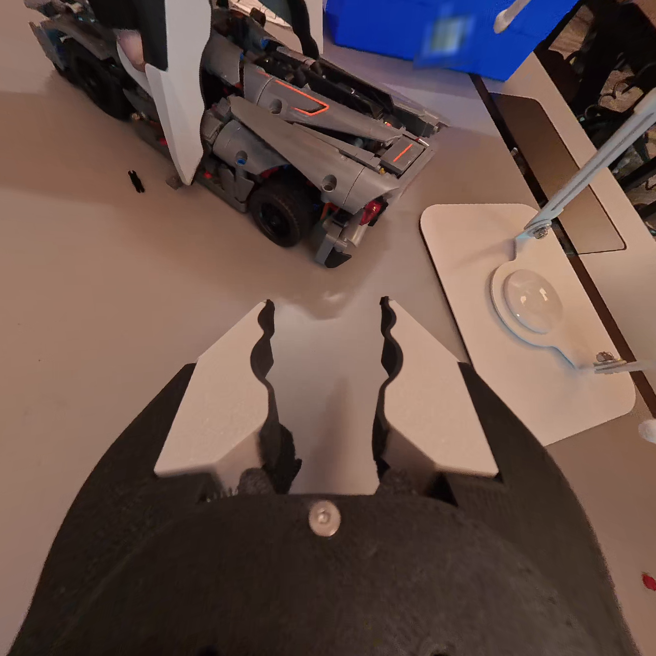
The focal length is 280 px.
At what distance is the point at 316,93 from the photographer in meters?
0.162

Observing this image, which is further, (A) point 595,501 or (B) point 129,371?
(A) point 595,501

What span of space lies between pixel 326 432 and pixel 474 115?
16.40 inches

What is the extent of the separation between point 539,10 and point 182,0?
419 mm

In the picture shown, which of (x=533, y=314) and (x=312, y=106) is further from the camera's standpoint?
(x=533, y=314)

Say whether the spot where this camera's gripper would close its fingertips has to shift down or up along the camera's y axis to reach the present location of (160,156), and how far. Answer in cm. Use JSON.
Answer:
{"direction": "up", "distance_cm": 11.7}

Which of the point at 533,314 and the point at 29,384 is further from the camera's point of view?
the point at 533,314

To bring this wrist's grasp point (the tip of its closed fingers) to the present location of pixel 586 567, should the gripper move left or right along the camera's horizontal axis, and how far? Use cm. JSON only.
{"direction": "right", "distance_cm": 4.4}

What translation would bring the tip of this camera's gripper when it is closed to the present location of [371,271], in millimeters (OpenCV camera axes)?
(36, -32, 76)

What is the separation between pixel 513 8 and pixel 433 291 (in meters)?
0.176

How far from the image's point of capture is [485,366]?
222 mm

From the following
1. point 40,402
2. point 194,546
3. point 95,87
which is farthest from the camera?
point 95,87

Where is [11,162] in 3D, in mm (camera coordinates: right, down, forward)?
(-209, -110, 182)

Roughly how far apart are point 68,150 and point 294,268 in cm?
17.7

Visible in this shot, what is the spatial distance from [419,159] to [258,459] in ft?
0.616

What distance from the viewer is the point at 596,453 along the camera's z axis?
0.225m

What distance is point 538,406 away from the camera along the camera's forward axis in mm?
222

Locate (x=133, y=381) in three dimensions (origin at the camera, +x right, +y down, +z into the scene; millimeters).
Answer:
(-113, 31, 160)

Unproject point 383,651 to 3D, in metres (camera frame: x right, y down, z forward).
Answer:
(0.007, 0.043, 0.036)

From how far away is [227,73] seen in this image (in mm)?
162

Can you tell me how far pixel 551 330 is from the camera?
24.5 cm

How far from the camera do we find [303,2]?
0.583 ft

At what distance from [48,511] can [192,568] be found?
0.501 feet

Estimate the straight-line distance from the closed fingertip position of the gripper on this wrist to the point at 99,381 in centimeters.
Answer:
13.7

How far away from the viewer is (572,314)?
0.868 feet

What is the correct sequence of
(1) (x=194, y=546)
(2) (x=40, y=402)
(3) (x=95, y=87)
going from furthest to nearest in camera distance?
1. (3) (x=95, y=87)
2. (2) (x=40, y=402)
3. (1) (x=194, y=546)

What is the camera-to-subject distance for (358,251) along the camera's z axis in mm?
231
